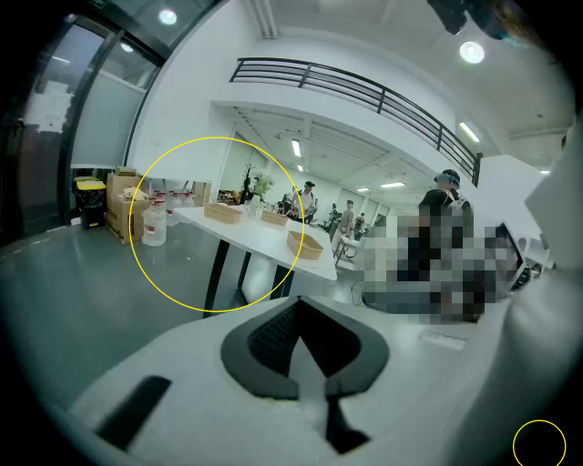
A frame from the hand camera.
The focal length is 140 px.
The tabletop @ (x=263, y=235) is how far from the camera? 57.2 cm
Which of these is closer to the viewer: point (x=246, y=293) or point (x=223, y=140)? Point (x=246, y=293)
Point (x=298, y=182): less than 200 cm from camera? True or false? False
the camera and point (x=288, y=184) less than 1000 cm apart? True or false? True
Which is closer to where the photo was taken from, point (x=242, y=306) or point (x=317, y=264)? Point (x=317, y=264)
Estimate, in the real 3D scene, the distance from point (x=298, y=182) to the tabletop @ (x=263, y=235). 517.3 cm
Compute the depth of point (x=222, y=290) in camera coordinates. 108.7 cm
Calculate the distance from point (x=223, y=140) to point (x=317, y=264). 394.0 cm
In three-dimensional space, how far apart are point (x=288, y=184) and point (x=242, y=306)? 507.8 cm
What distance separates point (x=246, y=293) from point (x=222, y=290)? 21.5 cm
